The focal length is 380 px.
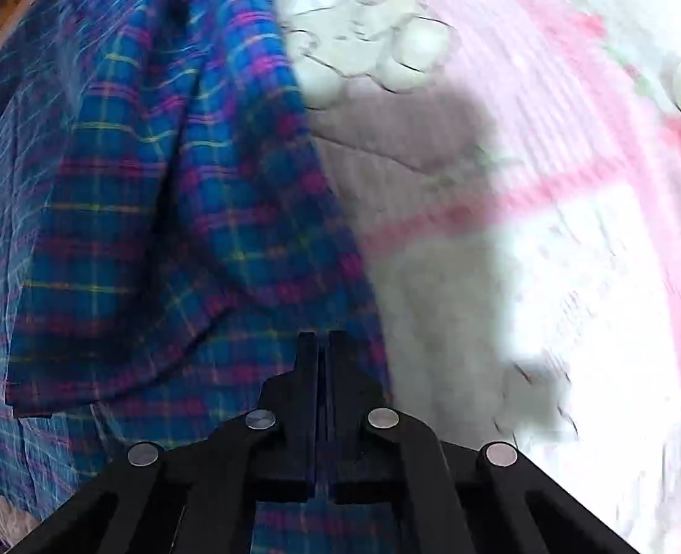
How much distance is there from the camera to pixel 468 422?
10.5cm

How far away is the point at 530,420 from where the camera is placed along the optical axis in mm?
99

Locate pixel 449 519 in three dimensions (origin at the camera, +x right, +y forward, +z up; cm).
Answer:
(1.7, 5.0, -3.9)

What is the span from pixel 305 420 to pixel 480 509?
0.133ft

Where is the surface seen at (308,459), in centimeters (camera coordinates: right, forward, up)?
(-0.6, 6.6, -3.4)

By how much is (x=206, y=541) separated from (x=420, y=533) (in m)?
0.032

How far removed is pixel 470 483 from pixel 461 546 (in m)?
0.020

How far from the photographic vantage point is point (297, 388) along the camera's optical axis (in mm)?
86

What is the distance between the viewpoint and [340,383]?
3.42 inches

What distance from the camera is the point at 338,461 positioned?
6.5 cm

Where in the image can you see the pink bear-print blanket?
(604, 87)

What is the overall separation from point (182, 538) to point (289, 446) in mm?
29

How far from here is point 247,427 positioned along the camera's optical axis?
70 mm

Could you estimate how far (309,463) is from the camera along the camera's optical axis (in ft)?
0.214

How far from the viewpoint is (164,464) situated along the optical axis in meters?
0.060
